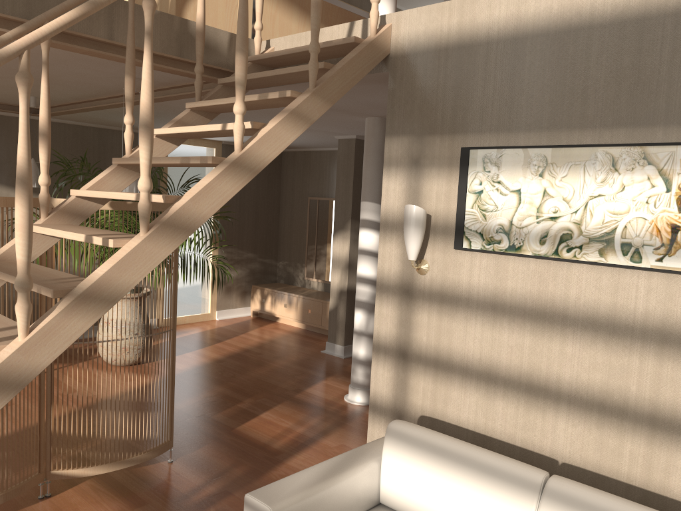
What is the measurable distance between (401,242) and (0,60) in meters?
1.95

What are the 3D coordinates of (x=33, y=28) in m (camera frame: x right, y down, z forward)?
(-1.40, -1.03, 2.69)

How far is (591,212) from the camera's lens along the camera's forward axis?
7.95 feet

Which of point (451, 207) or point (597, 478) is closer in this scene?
point (597, 478)

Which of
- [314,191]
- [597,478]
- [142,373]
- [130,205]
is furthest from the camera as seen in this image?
[314,191]

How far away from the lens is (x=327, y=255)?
26.4 ft

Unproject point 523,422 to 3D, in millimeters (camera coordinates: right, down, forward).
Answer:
(828, 756, 2667)

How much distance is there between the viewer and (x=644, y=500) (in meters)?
2.34

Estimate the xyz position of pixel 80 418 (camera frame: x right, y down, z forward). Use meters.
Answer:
(-1.93, 1.21, 4.36)

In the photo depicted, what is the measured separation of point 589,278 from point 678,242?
36 centimetres

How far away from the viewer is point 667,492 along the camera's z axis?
2.28 metres

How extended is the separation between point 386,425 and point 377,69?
75.6 inches

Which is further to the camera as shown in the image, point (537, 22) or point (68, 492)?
point (68, 492)

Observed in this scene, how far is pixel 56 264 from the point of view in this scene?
6.05 metres

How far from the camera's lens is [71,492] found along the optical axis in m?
3.32

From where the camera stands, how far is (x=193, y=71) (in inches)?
138

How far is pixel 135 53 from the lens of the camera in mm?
3240

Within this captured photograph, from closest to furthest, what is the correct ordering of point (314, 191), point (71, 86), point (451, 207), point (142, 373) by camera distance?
point (451, 207) < point (71, 86) < point (142, 373) < point (314, 191)

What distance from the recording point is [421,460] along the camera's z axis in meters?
2.49

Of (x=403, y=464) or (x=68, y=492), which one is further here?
(x=68, y=492)

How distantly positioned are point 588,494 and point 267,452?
238 centimetres

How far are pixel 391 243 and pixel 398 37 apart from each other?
1069 mm

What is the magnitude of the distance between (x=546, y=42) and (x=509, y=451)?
6.01ft
